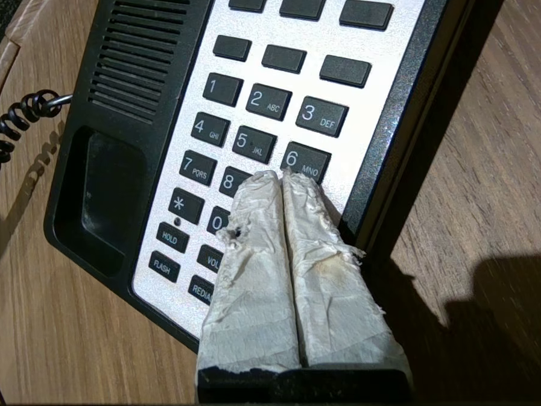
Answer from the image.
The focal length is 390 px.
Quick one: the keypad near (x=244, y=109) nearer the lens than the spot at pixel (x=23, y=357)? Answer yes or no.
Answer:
yes
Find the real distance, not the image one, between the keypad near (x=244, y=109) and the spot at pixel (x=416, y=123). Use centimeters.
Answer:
Somewhere around 6 centimeters.
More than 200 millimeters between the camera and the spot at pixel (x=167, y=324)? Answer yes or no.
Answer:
no
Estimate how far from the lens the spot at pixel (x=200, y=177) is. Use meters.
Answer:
I'd say 0.14 meters.
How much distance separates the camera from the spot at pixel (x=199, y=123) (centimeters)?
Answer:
Around 14 centimeters.
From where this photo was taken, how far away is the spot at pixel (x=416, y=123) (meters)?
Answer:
Its depth is about 0.12 meters.
